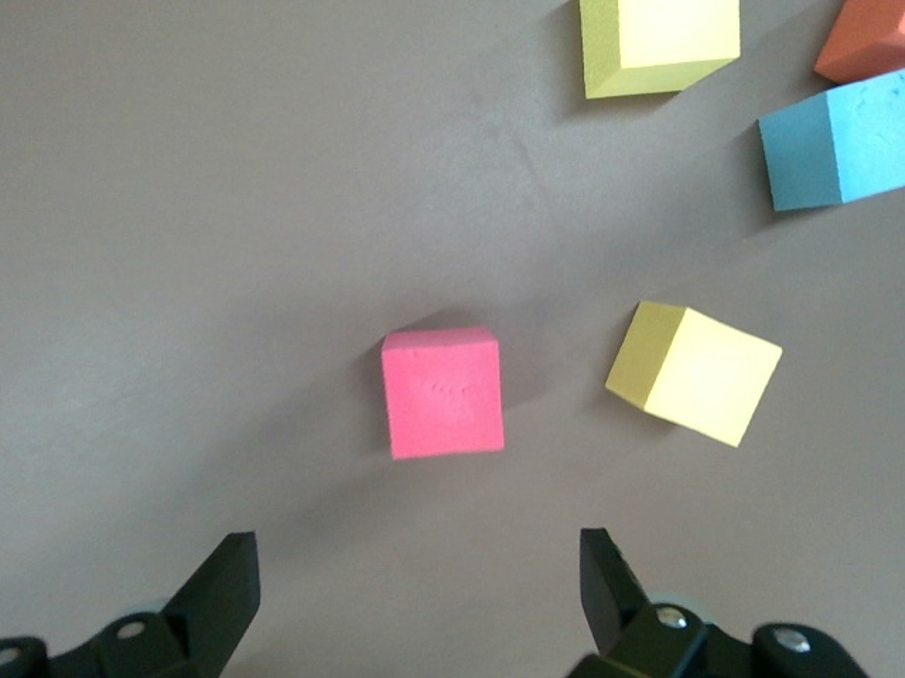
Would a person facing the camera need to reach to their left to get the yellow block at [693, 370]?
yes
Turn the image a quarter turn counterclockwise. Which of the yellow block at [693, 370] or the red block at [866, 45] would then be further left?
the red block
If the yellow block at [693, 370] and the pink block at [441, 373] were packed in a box in reverse order from how the photo shows them, which side would the yellow block at [693, 370] be on, left or right?
left
After the wrist spins the camera half a turn around its viewing axis, where would the pink block at [441, 373] be relative to the red block at [866, 45]: right or left?
right
